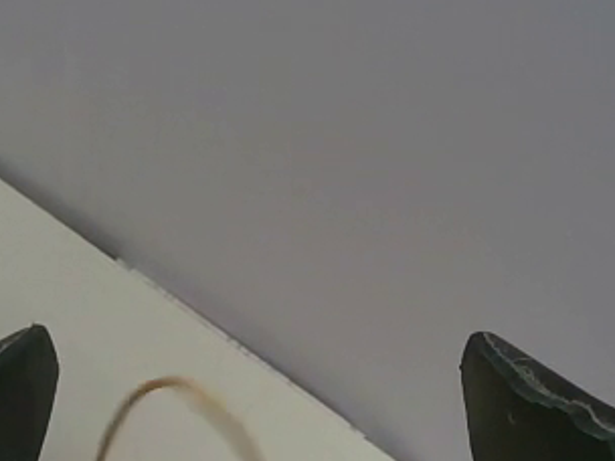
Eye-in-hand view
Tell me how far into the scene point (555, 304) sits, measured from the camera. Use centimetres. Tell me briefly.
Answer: About 56.9 centimeters.
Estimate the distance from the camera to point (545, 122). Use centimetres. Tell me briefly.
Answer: 51.0 centimeters, roughly.
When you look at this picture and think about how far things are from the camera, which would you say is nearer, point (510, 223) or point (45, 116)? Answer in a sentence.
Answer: It looks like point (510, 223) is nearer.
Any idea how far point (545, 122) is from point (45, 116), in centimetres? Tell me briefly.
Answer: Close to 51.6 centimeters.
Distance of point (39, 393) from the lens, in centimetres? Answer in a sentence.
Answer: That's 13.7 centimeters.
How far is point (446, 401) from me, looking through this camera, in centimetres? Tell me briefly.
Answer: Depth: 67.8 centimeters.
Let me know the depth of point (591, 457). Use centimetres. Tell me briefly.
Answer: Looks like 8.9 centimeters.
